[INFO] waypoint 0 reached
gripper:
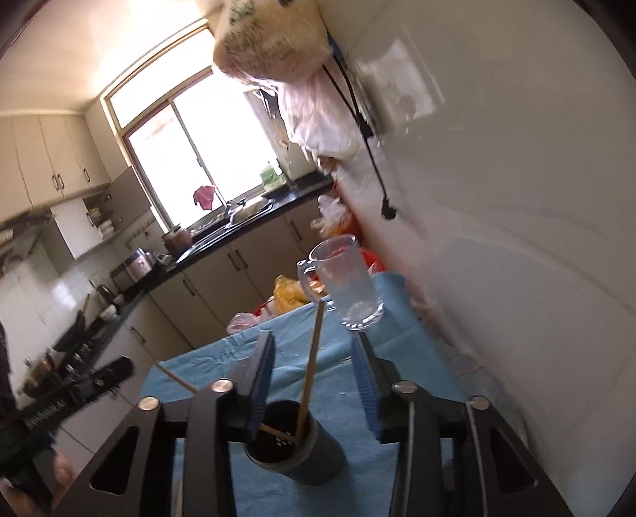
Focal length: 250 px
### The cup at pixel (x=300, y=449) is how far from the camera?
18.2 centimeters

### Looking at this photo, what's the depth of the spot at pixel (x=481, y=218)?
27.2 centimeters

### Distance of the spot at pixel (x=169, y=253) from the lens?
185.9 centimeters

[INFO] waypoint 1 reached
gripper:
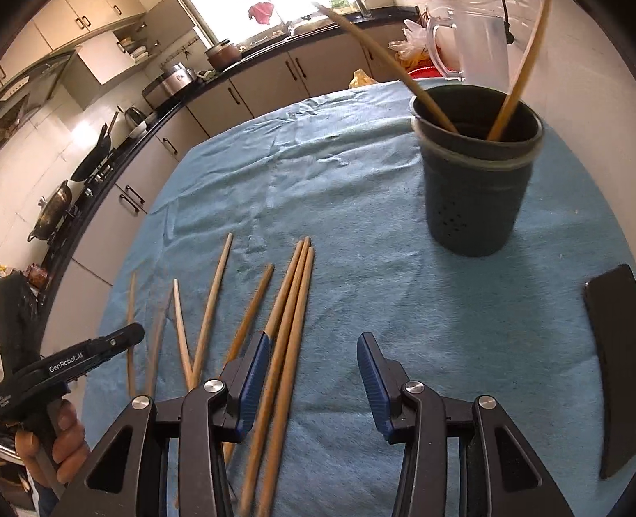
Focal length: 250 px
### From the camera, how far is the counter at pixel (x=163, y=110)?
121.4 centimeters

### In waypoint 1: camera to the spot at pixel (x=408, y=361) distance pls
14.2 centimeters

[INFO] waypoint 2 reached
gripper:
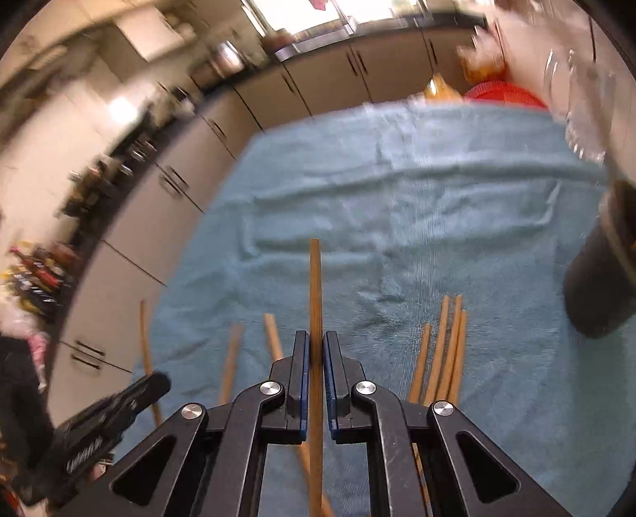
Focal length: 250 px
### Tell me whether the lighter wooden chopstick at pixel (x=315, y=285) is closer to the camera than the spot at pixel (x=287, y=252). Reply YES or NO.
YES

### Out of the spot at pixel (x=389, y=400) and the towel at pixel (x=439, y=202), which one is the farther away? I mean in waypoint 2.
The towel at pixel (x=439, y=202)

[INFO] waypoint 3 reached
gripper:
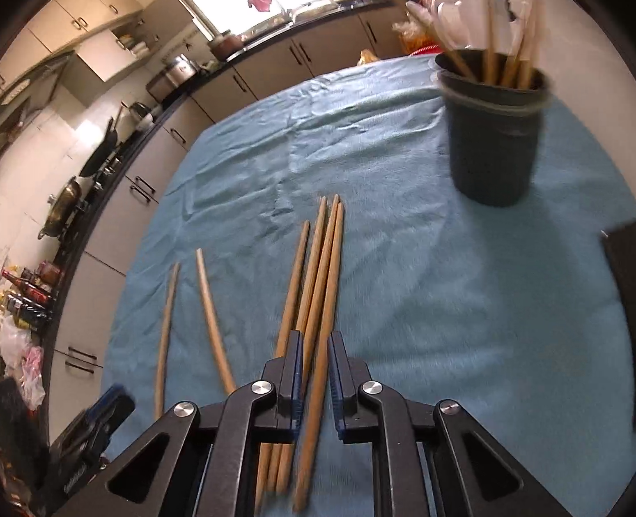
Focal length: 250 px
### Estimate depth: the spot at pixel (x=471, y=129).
11.8 centimeters

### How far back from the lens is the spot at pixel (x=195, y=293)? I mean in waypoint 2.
29.1 centimeters

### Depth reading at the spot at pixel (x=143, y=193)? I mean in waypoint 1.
96.9 centimeters

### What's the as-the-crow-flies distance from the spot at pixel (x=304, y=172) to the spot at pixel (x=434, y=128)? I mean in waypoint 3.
15.0 centimeters

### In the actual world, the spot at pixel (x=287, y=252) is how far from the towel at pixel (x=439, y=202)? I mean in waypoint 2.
16.7 centimeters

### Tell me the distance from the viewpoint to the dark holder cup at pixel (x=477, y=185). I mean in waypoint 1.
11.1 centimeters

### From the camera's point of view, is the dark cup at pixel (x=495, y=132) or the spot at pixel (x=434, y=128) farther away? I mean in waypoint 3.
The spot at pixel (x=434, y=128)

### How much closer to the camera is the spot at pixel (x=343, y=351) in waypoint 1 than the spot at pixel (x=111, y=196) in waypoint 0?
146.5 centimeters

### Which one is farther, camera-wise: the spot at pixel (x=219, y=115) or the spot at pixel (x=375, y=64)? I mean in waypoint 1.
The spot at pixel (x=219, y=115)

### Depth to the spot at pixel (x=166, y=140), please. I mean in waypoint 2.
94.3 centimeters

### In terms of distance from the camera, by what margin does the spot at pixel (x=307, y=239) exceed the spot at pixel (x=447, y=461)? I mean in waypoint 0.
129.3 centimeters

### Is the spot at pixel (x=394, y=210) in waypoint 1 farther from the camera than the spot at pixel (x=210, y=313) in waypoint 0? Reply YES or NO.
NO

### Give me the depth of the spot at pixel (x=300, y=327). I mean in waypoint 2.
21.2 centimeters

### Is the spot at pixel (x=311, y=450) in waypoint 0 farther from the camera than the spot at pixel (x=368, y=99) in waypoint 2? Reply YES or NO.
NO

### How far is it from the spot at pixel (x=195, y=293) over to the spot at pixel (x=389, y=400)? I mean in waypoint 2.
28.5 centimeters

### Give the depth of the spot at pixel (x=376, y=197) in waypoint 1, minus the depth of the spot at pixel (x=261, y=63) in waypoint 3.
-83.6 centimeters

